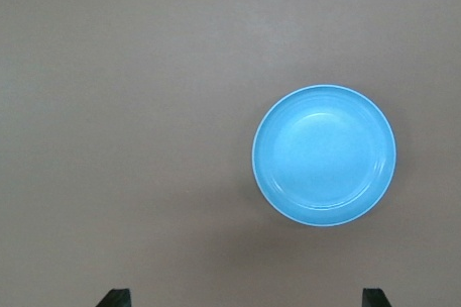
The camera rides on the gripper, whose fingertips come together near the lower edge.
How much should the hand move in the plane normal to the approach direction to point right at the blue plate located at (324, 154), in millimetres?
right: 83 millimeters and up: 20 millimeters
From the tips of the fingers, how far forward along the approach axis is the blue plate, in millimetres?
395 millimeters
